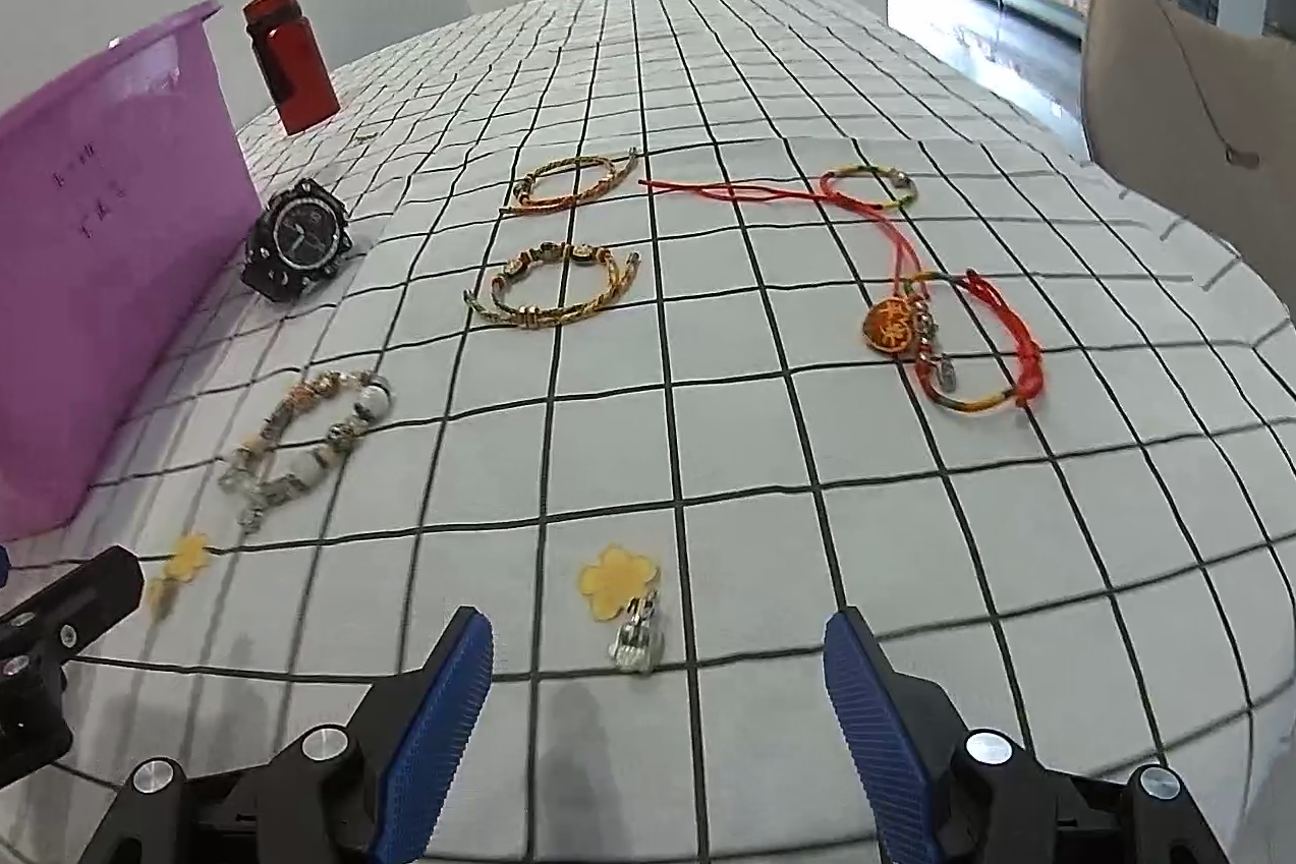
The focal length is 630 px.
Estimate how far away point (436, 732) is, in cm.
8.5
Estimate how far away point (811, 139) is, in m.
0.316
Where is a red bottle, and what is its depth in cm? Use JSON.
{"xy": [284, 42], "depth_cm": 47.5}
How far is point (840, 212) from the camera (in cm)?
26.2
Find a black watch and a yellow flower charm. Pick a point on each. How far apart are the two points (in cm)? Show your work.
Black watch: at (300, 239), depth ≈ 27.0 cm
Yellow flower charm: at (623, 574), depth ≈ 16.4 cm
Offset in the image plane ≈ 23.1 cm
Depth offset = 27.0 - 16.4 = 10.6 cm
Straight-line distance = √(offset in the image plane² + depth offset²) = √(23.1² + 10.6²) = 25.4 cm
